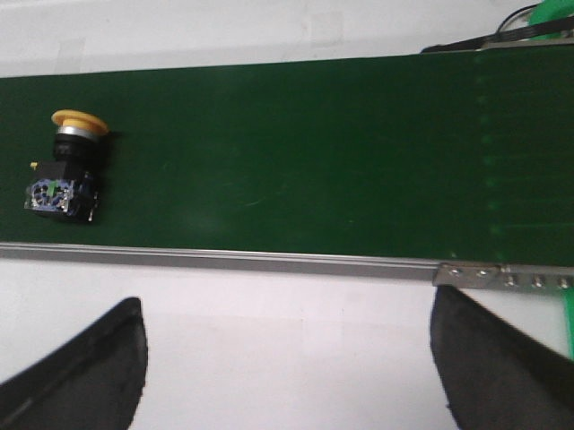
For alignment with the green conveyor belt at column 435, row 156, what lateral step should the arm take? 9.4 cm to the right.
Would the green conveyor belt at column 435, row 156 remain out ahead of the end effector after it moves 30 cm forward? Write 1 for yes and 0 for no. 0
